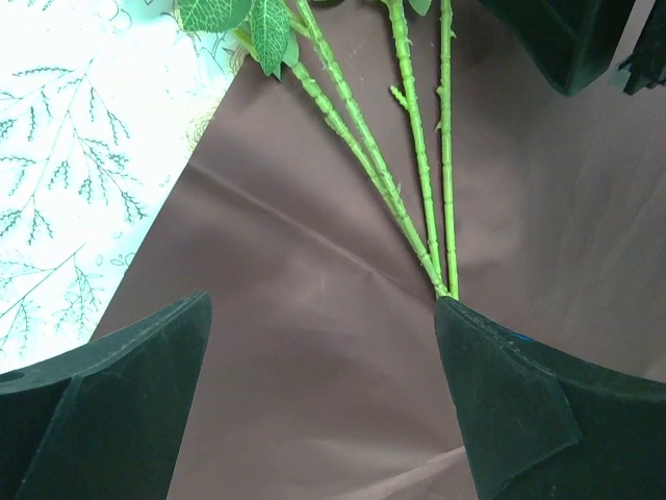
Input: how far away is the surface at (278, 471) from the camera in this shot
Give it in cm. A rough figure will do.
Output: 28 cm
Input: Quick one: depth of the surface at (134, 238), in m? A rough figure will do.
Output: 0.22 m
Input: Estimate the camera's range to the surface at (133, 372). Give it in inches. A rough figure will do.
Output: 4 in
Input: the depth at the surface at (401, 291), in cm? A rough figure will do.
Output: 26 cm
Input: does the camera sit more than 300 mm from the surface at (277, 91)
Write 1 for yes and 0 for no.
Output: 0
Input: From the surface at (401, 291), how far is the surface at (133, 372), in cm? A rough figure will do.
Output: 19 cm
